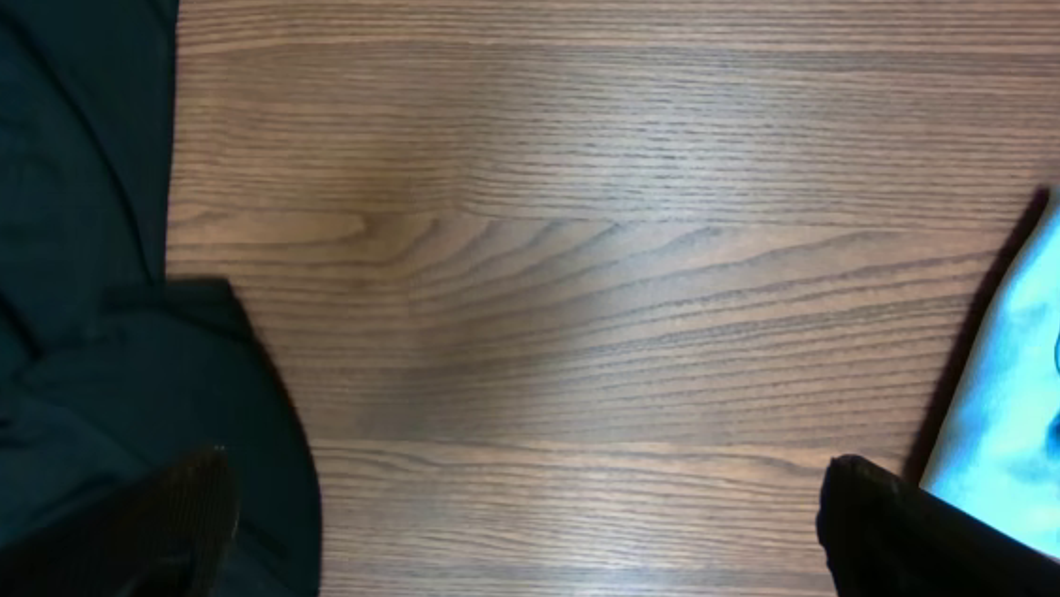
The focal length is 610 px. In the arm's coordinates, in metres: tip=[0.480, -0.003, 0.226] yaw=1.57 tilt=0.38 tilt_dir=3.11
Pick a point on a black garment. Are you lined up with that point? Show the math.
Black garment: pixel (100, 373)
Going straight down, the gripper lands at: (525, 295)
Gap right in the picture ≈ -0.222 m
Gap up in the picture ≈ -0.042 m
Picture right, in the arm's axes = (cos(yaw), sin(yaw)) = (cos(1.57), sin(1.57)) = (0.001, 1.000)
Picture up, in the arm's axes = (-sin(yaw), cos(yaw)) = (-1.000, 0.001)
Move = gap right · picture right + gap up · picture up = -0.222 · (0.001, 1.000) + (-0.042) · (-1.000, 0.001) = (0.042, -0.222) m
Goal = tip + move = (0.480, -0.003) + (0.042, -0.222) = (0.522, -0.225) m
Length of the move = √(0.042² + (-0.222)²) = 0.226 m
Lined up (within 0.02 m)? 0.226 ≥ 0.02, so no
